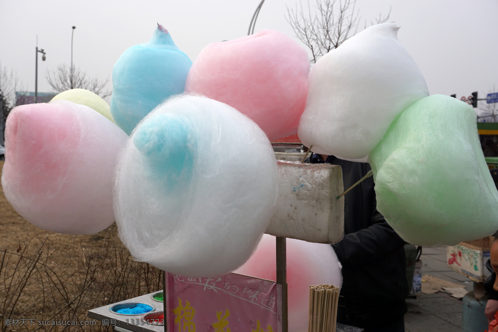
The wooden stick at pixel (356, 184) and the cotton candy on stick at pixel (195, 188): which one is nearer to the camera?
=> the cotton candy on stick
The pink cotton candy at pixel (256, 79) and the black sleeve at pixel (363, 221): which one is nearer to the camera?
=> the pink cotton candy
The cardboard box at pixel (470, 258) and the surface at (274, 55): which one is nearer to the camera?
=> the surface at (274, 55)
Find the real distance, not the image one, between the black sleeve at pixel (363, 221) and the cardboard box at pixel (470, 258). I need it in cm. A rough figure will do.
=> 153 cm
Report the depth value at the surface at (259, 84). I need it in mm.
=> 1217 mm
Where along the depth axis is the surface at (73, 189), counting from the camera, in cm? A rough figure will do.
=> 127 cm
